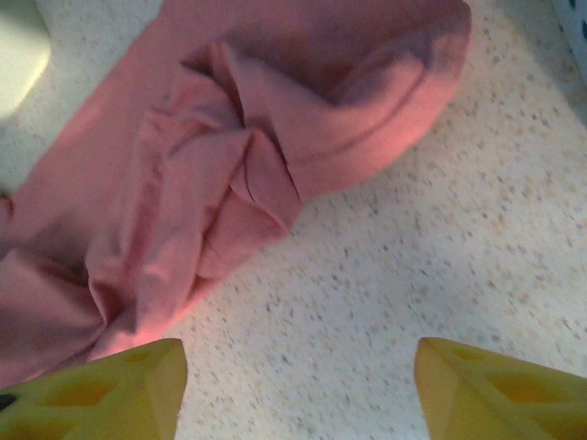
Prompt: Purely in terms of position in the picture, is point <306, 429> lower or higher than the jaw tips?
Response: Point <306, 429> is lower in the picture.

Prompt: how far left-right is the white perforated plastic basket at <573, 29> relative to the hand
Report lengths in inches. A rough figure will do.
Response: Around 4 inches right.

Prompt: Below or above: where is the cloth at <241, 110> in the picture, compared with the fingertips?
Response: The cloth at <241, 110> appears above the fingertips in the picture.

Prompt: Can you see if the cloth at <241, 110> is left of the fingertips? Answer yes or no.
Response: yes

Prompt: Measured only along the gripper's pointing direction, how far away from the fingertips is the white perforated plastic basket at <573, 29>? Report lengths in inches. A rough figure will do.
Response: I'd say 4 inches.

